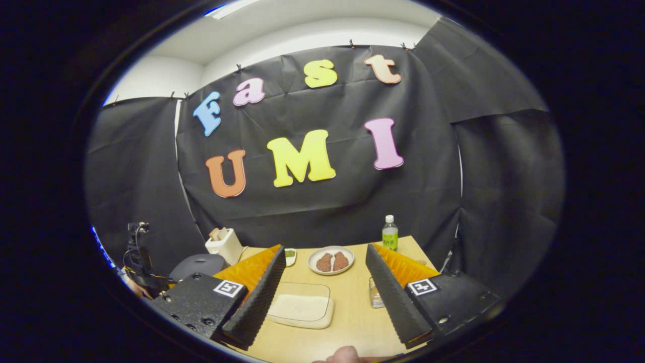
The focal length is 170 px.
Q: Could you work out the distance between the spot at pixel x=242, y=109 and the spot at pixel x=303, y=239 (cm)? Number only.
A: 104
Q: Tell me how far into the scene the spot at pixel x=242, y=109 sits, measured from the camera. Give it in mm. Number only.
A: 863
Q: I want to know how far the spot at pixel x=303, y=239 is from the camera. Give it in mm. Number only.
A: 952
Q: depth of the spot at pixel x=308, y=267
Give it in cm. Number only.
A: 63
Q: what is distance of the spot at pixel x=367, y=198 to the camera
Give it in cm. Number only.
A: 88
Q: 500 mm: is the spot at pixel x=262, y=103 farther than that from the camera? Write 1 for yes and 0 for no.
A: 1
